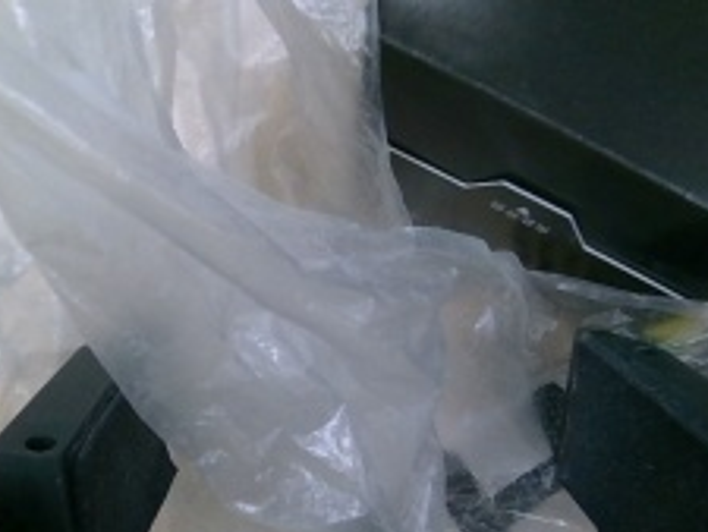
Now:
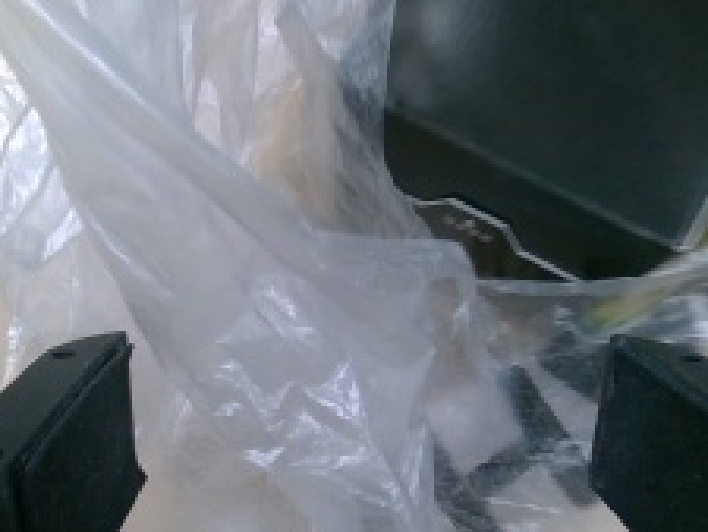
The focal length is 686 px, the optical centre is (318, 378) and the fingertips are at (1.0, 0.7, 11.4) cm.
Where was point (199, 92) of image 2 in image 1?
[173, 73]
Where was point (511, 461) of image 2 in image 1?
[537, 484]
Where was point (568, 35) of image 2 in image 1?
out of view
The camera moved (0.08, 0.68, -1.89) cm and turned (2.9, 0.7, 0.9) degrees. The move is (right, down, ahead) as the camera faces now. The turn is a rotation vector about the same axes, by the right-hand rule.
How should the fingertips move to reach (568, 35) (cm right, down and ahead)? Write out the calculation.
In image 1: out of view, so can't triangulate
Depth ≈ 9.7 cm
Right of the camera = (x − centre x) × depth ÷ focal length = (568 − 318) × 9.7 ÷ 686 = 3.5 cm
Down from the camera = (y − centre y) × depth ÷ focal length = (35 − 378) × 9.7 ÷ 686 = -4.8 cm
From the fingertips = (right, down, depth) − fingertips = (3.5, -4.8, 9.7) − (1.0, 0.7, 11.4) = (2.5, -5.5, -1.7) cm
Would closing now pinch that exact spot? no
